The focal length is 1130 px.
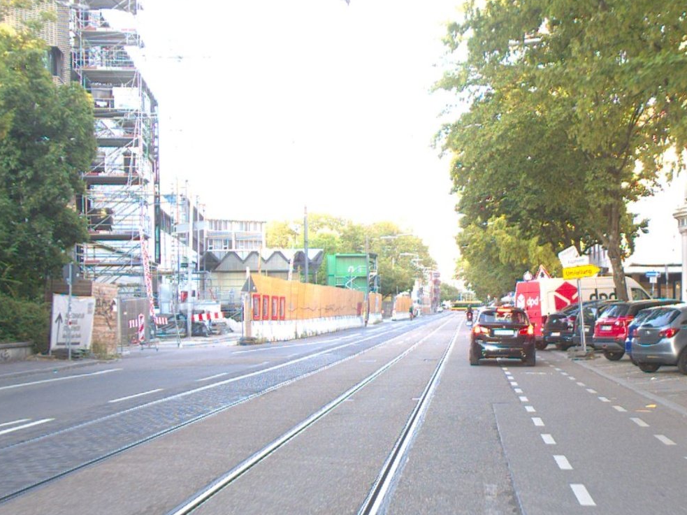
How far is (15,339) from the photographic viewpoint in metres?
36.8

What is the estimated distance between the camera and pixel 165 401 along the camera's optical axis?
64.2ft

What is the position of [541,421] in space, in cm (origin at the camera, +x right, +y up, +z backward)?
(269, -212, -1511)

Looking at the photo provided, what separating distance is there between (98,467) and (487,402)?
852 centimetres

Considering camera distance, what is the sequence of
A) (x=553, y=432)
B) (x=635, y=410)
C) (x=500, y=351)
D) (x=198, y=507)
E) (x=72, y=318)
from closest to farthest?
(x=198, y=507), (x=553, y=432), (x=635, y=410), (x=500, y=351), (x=72, y=318)

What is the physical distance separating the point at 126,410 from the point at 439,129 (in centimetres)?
1925

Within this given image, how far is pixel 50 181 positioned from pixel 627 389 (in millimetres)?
22403

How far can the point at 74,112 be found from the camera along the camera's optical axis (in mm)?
37665

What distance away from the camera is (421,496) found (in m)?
9.14

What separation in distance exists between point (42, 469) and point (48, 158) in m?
26.5

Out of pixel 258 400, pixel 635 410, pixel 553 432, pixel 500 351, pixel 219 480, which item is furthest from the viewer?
pixel 500 351

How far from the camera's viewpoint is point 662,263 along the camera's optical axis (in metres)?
65.5

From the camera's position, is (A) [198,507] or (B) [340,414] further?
(B) [340,414]

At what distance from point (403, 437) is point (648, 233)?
43810mm

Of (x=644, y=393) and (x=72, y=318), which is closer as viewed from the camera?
(x=644, y=393)

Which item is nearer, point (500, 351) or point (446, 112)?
point (500, 351)

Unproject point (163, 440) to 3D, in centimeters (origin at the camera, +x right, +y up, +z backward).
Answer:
(-212, -207, -1356)

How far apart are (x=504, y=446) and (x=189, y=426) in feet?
15.6

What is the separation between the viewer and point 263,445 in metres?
13.0

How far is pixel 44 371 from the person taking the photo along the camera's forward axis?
108 feet

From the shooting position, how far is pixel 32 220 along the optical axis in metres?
37.9

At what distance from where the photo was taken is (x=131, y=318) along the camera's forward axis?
166ft

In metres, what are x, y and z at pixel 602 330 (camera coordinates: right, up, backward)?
(7.20, -1.92, -30.82)
